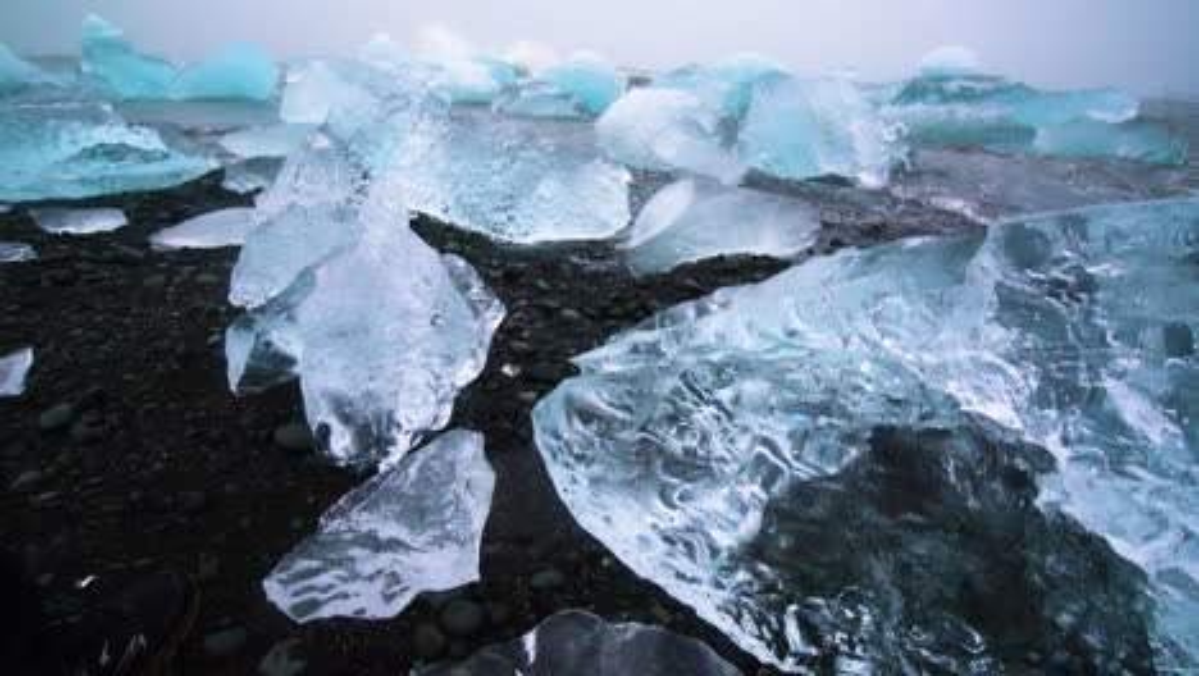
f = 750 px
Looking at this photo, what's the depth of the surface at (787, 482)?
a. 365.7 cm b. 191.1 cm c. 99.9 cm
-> c
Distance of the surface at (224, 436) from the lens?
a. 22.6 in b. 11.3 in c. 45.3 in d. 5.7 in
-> c
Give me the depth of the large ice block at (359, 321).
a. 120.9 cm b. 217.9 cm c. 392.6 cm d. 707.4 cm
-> a
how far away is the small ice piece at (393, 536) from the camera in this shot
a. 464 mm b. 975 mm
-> b
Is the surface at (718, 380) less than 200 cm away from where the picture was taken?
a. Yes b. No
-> a
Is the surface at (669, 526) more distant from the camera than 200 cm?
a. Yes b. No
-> b
